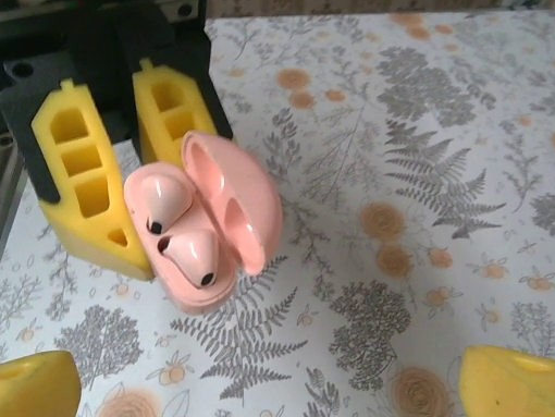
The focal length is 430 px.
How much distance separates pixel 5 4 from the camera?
13.7cm

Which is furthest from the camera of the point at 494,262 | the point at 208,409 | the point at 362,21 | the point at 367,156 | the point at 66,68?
the point at 362,21

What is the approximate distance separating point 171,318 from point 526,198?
33.6cm

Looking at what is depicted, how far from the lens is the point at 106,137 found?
5.19 inches

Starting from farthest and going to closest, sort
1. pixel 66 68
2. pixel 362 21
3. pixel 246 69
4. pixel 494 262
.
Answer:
1. pixel 362 21
2. pixel 246 69
3. pixel 494 262
4. pixel 66 68

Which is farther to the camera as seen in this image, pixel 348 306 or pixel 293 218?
pixel 293 218

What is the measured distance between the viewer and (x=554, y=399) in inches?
2.69

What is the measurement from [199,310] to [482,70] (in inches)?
20.79

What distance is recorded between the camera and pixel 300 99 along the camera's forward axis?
1.568 feet

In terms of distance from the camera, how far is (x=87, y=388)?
28.0 cm

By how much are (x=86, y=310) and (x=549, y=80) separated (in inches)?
22.24

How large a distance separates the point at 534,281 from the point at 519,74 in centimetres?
29.8

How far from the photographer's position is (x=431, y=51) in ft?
1.796

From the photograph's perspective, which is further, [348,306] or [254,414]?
[348,306]

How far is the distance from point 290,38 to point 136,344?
1.393 feet

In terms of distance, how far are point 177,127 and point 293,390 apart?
21.2cm

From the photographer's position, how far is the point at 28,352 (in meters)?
0.293

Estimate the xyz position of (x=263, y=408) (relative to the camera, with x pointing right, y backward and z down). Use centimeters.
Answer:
(-0.9, -27.8, 13.2)

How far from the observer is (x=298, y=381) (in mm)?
290

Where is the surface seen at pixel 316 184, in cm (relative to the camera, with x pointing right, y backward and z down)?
(3.6, -40.1, -2.2)

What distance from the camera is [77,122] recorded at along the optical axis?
0.133 metres

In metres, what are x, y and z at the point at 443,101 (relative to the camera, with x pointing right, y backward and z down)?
(0.188, -0.484, -0.121)

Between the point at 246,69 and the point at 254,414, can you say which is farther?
the point at 246,69
